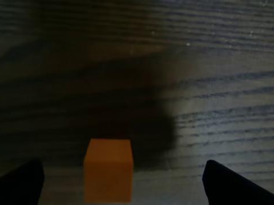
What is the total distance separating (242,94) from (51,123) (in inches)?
4.77

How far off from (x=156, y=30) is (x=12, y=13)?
8.2 cm

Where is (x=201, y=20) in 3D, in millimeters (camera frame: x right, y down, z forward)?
(37, -47, 109)

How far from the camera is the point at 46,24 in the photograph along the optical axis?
0.100m

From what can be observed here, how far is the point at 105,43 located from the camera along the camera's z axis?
10.5 centimetres

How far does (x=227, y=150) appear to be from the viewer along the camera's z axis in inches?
5.05

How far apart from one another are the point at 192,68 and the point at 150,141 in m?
0.053

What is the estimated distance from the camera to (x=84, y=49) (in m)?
0.105

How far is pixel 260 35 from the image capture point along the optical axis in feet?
0.375

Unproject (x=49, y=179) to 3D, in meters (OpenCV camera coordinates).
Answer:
(-0.059, 0.052, 0.120)

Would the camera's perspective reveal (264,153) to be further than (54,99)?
Yes

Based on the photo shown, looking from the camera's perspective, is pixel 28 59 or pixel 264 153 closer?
pixel 28 59

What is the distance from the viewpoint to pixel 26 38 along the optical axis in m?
0.100

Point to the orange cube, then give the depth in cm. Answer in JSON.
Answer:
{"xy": [108, 169], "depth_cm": 9.2}

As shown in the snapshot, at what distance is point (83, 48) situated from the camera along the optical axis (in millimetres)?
105

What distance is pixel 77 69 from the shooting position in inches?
4.20

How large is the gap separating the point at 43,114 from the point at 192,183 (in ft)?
0.361

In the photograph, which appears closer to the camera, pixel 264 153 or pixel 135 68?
pixel 135 68
